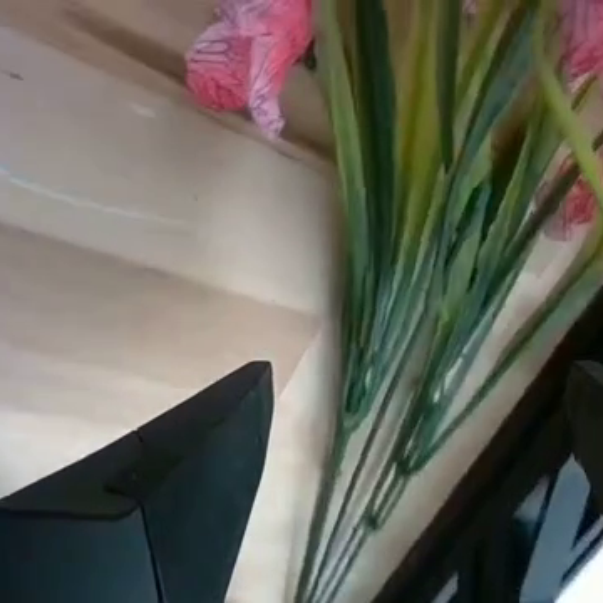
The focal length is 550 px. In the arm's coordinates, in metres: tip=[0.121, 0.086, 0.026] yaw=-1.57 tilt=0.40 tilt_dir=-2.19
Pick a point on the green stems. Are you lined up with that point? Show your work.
Green stems: at (386, 319)
Spot straight below the gripper: (390, 314)
Error right in the picture: about -0.001 m
Error up in the picture: about -0.002 m
Picture right, in the arm's axes = (cos(yaw), sin(yaw)) = (cos(-1.57), sin(-1.57)) = (0.001, -1.000)
Picture up, in the arm's axes = (-sin(yaw), cos(yaw)) = (1.000, 0.001)
Move = error right * picture right + error up * picture up = -0.001 * (0.001, -1.000) + (-0.002) * (1.000, 0.001) = (-0.002, 0.001) m
Target = tip + move = (0.121, 0.086) + (-0.002, 0.001) = (0.119, 0.087) m
Distance to move = sqrt((-0.002)^2 + 0.001^2) = 0.002 m
Lined up (within 0.02 m)? 0.002 < 0.02, so yes
